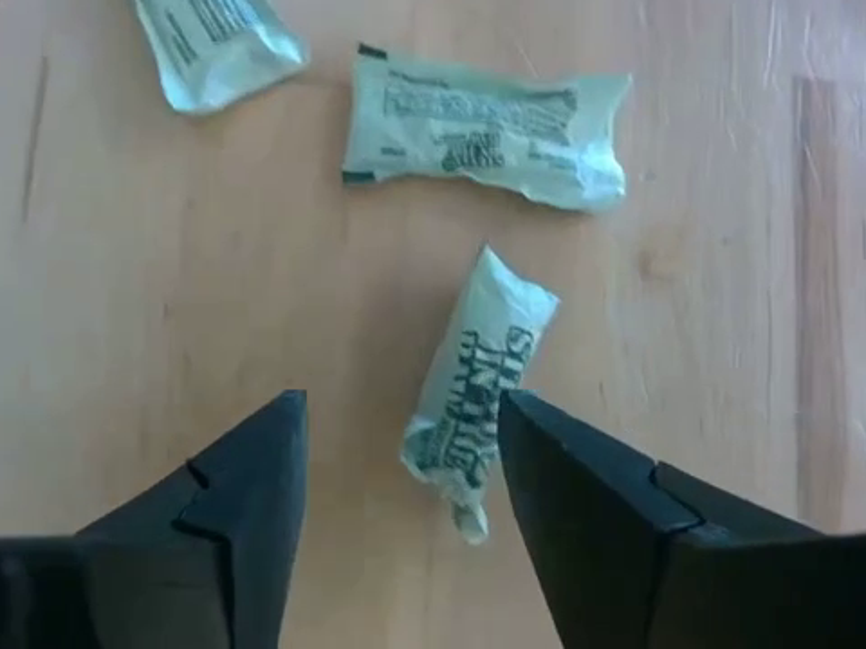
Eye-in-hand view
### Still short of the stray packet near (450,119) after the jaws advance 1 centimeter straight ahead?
Yep

